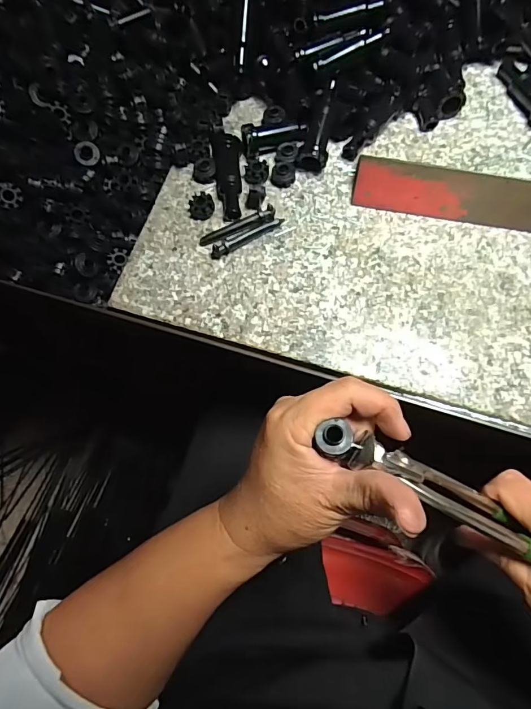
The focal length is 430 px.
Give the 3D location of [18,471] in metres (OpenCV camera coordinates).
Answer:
(-0.627, 0.298, 1.094)

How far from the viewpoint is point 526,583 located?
0.758 feet

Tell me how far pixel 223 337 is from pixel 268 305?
0.041 metres

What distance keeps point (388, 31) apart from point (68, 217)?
0.294m

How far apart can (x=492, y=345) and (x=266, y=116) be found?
26.0cm

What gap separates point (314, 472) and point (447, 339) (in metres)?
0.152

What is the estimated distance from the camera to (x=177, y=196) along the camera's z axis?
0.351 m

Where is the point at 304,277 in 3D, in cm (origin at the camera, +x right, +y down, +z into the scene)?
(2.9, -5.7, 32.1)

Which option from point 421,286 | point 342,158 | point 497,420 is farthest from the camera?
point 342,158

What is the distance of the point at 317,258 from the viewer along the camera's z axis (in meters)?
0.327

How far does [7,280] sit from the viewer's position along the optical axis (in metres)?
0.342

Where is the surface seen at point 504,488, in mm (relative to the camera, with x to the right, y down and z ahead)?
(136, 76, 245)

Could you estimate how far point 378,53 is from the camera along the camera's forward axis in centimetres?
35.1

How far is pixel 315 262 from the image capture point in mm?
326

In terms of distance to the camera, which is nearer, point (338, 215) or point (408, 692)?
point (408, 692)

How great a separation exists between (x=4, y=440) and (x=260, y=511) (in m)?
1.130

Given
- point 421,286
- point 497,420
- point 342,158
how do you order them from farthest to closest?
point 342,158
point 421,286
point 497,420

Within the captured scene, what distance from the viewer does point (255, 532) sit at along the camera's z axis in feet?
0.741

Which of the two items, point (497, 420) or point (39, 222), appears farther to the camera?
point (39, 222)

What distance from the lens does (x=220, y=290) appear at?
1.052 ft

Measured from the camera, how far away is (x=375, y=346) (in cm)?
30.2

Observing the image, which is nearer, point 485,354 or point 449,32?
point 485,354

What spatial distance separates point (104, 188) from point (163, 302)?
0.113 metres
